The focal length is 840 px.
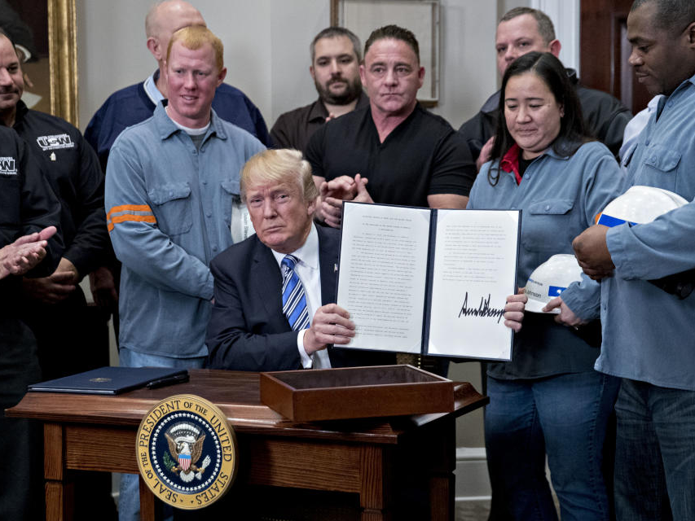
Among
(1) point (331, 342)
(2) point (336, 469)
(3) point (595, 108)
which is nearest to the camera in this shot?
(2) point (336, 469)

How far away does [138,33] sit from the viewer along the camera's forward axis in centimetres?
427

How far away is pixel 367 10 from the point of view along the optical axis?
4291 mm

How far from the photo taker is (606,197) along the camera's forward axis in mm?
2407

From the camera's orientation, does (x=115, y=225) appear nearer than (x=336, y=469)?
No

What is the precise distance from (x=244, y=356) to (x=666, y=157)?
1.21m

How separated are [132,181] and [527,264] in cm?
136

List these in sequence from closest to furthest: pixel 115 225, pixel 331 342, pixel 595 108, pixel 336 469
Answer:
pixel 336 469, pixel 331 342, pixel 115 225, pixel 595 108

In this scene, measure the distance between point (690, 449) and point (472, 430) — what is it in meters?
2.44

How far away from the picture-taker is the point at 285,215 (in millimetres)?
2433

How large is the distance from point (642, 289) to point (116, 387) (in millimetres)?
1294

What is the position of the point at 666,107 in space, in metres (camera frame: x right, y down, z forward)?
(0.80, -0.38, 2.14)

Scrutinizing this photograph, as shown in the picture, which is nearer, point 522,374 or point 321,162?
point 522,374

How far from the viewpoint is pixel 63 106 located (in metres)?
4.06

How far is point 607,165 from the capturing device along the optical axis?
245 cm

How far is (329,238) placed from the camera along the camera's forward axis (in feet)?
8.30

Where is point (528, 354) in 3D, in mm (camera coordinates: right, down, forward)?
(529, 275, 2473)

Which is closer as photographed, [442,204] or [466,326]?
[466,326]

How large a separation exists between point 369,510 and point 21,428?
1.67m

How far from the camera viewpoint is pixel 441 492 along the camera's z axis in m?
2.03

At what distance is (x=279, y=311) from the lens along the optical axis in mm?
2410

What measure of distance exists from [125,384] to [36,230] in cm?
111

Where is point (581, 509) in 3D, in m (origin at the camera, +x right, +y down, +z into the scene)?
(0.67, 0.71, 2.43)
